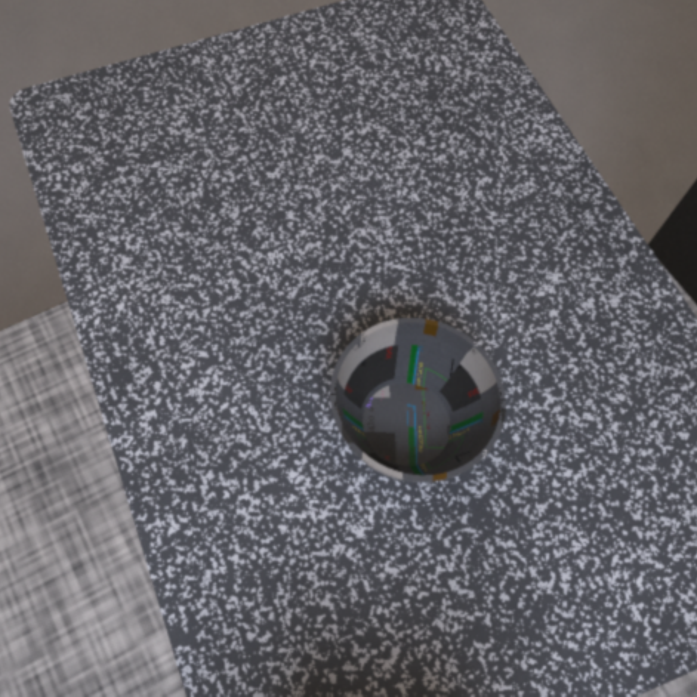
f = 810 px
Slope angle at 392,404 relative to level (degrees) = 0 degrees
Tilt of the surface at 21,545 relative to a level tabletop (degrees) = 0 degrees
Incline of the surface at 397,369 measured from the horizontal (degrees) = 61 degrees
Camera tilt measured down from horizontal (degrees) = 64 degrees
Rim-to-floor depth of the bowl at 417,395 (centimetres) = 3.8 cm
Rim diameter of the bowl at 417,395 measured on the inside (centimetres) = 7.7 cm
